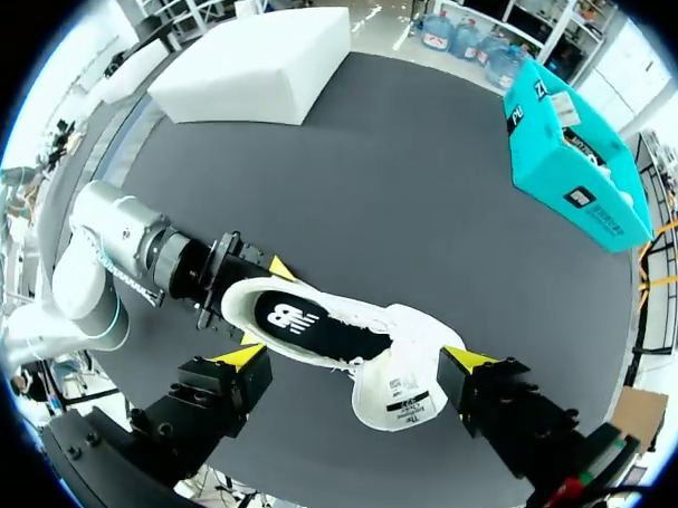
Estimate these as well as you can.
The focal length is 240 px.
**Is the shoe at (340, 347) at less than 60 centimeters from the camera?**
yes

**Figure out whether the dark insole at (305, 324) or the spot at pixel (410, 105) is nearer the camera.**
dark insole at (305, 324)

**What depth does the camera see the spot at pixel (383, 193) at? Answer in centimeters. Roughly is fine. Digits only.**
34

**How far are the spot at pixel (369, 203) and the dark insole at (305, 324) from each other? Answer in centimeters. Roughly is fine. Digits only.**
19

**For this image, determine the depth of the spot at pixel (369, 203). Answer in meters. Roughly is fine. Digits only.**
0.34

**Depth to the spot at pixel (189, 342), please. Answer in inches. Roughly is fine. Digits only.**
12

